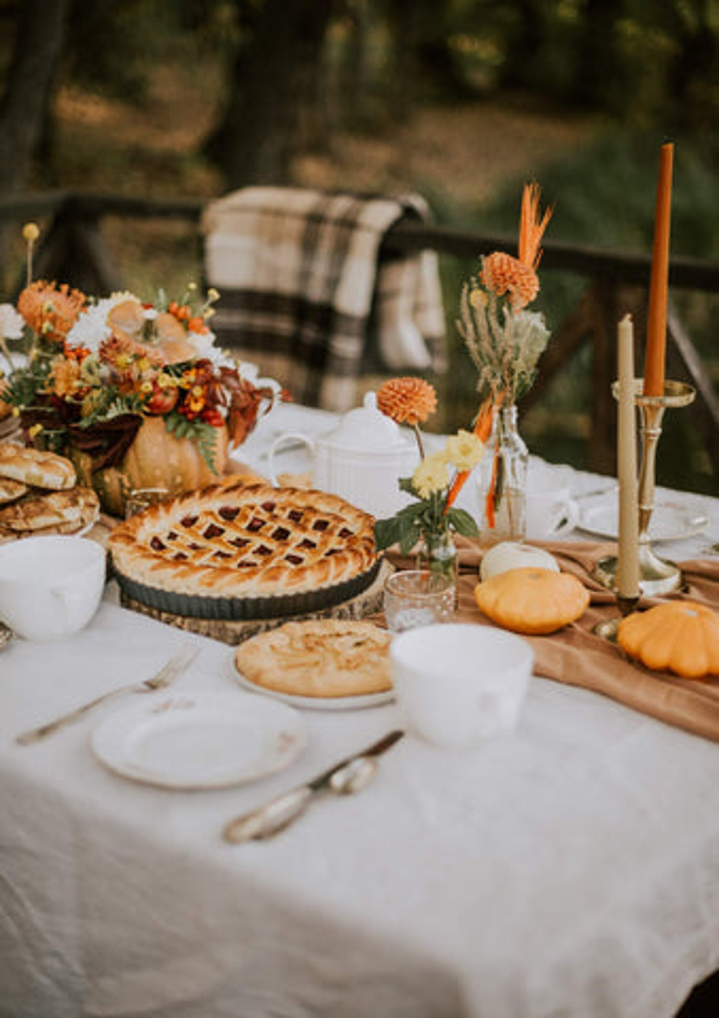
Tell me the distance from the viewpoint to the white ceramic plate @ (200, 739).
1.3 m
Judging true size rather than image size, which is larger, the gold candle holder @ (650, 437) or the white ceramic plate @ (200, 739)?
The gold candle holder
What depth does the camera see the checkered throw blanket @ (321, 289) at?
3.2 m
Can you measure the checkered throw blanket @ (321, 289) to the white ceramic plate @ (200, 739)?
2.0 m
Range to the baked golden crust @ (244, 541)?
1.6 m
